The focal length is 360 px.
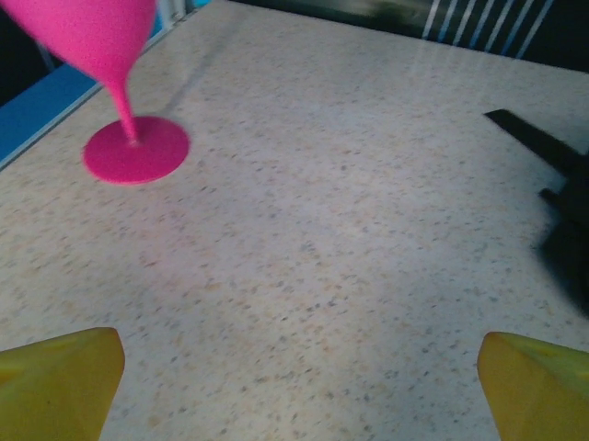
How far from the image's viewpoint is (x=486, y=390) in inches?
3.57

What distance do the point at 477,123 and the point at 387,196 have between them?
0.13 m

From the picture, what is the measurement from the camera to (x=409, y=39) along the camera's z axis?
410 millimetres

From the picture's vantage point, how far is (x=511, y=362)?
0.08 meters

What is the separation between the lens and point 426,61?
379 millimetres

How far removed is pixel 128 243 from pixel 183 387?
3.66 inches

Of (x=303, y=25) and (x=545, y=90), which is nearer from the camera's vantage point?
(x=545, y=90)

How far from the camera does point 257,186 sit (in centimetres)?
24.8

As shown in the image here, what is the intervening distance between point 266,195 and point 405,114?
0.16m

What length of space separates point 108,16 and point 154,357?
0.18 meters

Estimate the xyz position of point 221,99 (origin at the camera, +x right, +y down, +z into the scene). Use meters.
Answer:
(-0.063, -0.105, 0.310)

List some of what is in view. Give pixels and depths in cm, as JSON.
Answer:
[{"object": "black strap", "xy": [538, 138], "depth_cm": 30.5}, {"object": "pink plastic goblet", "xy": [136, 148], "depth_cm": 25.8}]

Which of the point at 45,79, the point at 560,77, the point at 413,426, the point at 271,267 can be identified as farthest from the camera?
the point at 560,77

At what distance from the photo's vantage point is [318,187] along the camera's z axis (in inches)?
9.90

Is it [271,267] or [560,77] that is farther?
[560,77]

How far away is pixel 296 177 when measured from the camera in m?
0.26

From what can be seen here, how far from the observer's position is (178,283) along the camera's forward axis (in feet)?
0.65

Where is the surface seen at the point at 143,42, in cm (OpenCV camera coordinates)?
(-8.9, -10.4, 20.8)
